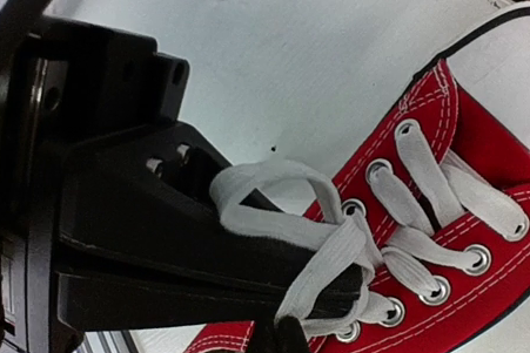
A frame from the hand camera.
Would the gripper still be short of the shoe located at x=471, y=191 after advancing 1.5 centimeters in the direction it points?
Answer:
yes
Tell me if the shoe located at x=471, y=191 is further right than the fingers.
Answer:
yes
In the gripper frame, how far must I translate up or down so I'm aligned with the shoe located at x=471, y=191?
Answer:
up by 2.0 centimeters
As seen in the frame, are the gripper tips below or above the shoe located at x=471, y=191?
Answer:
below
